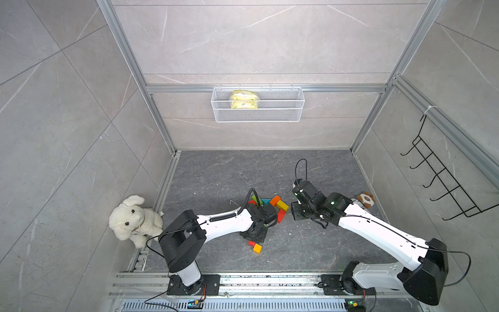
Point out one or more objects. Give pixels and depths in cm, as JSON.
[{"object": "aluminium base rail", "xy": [136, 292], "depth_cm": 73.6}]
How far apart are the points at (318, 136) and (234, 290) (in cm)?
94.3
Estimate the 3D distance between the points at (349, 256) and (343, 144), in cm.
70.8
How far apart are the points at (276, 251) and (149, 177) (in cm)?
75.4
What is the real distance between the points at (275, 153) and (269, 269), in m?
0.666
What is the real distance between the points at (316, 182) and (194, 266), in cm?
76.5
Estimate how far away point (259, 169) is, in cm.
113.3
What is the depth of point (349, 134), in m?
1.187
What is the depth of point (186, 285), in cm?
61.9
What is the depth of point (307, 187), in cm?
58.9
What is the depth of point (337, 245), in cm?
85.6
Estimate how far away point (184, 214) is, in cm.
47.9
